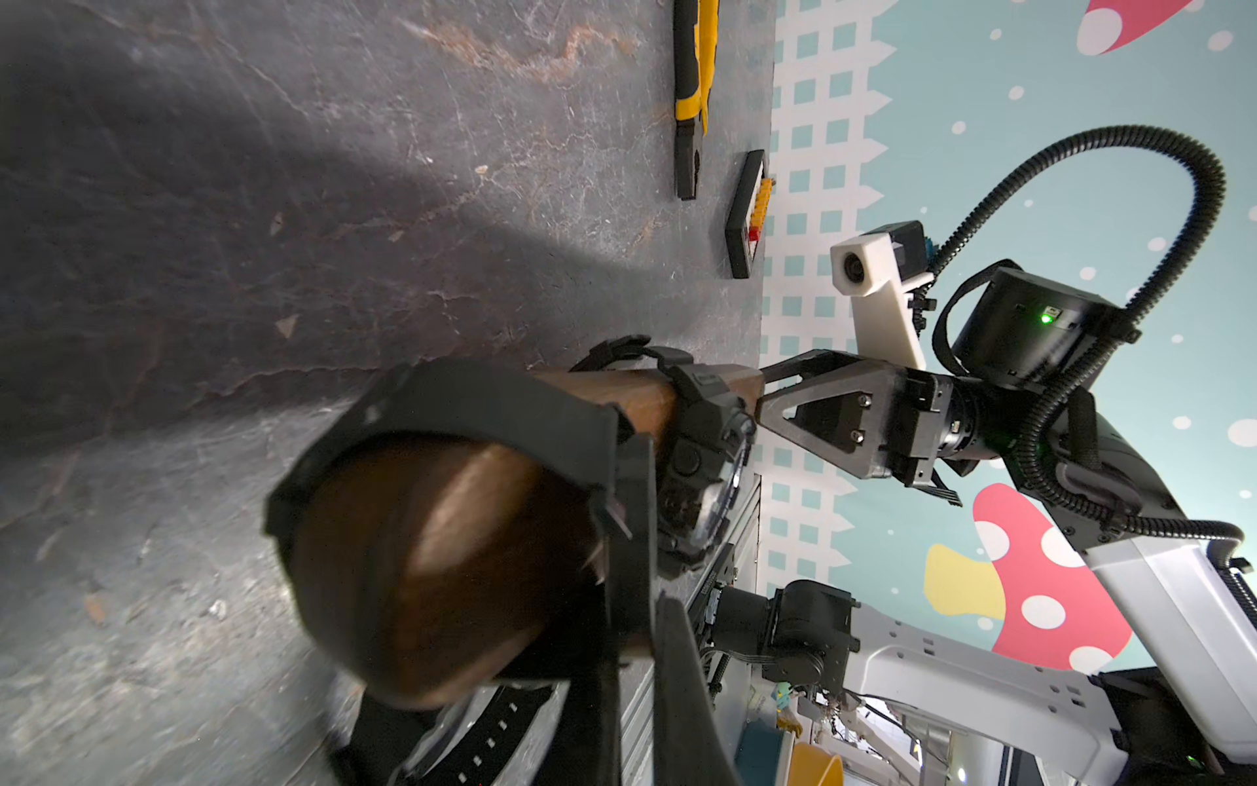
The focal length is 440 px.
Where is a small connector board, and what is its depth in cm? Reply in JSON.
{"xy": [748, 211], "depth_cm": 48.8}
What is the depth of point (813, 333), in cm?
70.8
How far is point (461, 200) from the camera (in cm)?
16.4
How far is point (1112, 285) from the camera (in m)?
0.55
